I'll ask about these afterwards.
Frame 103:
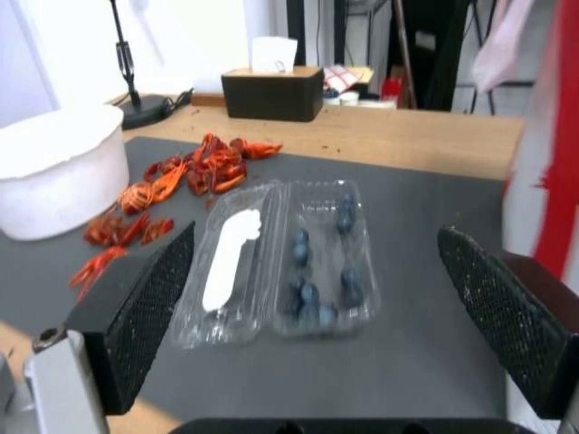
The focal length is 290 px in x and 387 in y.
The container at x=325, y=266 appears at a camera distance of 35.1 centimeters.
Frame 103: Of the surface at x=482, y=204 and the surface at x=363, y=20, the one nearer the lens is the surface at x=482, y=204.
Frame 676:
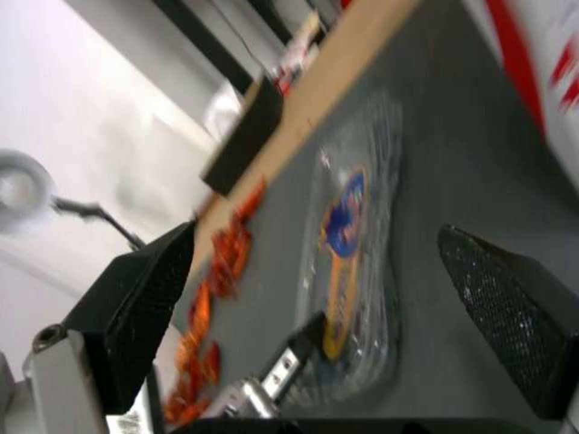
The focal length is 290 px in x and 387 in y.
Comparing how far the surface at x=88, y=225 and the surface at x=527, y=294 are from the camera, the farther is the surface at x=88, y=225.
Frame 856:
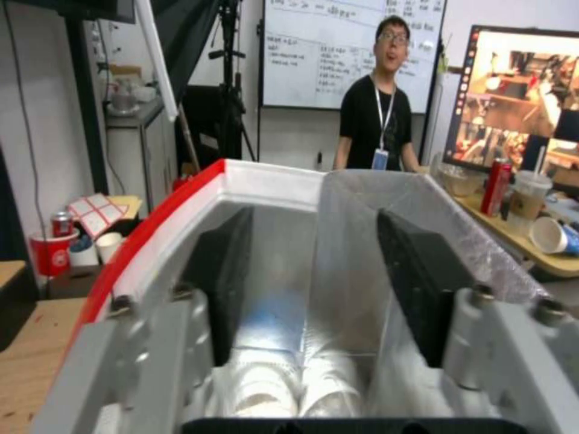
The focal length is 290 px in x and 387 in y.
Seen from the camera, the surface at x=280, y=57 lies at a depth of 237.5 centimeters.
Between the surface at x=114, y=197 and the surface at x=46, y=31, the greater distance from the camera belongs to the surface at x=114, y=197.
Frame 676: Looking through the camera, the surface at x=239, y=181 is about 72.1 centimeters away.
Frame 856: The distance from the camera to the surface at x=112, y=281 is 15.1 centimeters.
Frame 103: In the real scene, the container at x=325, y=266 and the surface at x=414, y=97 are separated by 253.5 centimeters, point to point.
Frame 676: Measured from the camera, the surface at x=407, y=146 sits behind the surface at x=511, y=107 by 7.2 centimeters.
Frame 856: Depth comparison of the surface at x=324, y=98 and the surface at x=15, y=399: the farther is the surface at x=324, y=98.
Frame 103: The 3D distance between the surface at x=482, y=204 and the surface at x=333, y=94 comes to 79.6 centimeters.
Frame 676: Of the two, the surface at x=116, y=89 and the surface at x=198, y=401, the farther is the surface at x=116, y=89.
